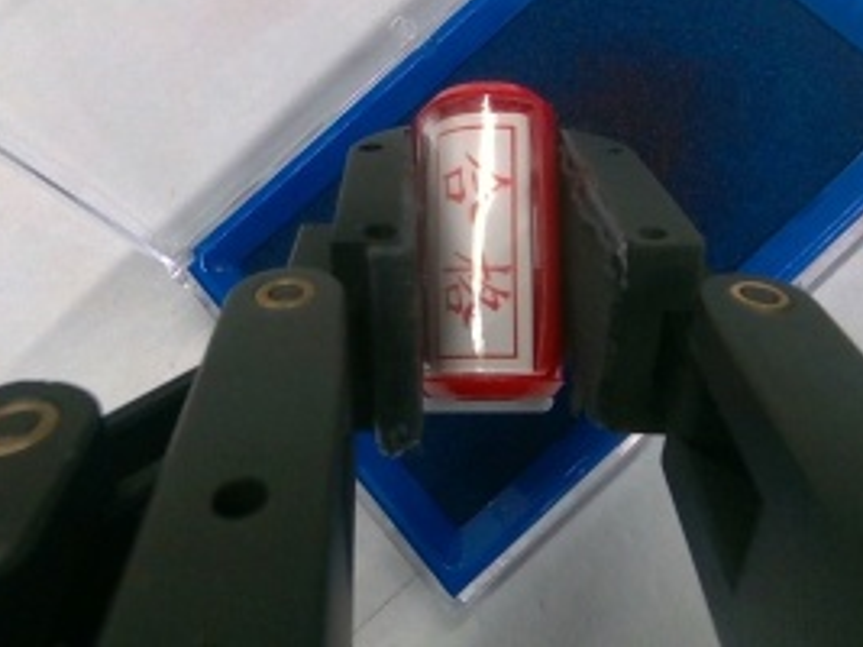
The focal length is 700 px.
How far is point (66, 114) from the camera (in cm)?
16.9
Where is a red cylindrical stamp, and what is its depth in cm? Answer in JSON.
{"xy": [486, 137], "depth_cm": 10.5}
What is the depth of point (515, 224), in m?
0.103
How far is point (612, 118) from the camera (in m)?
0.136
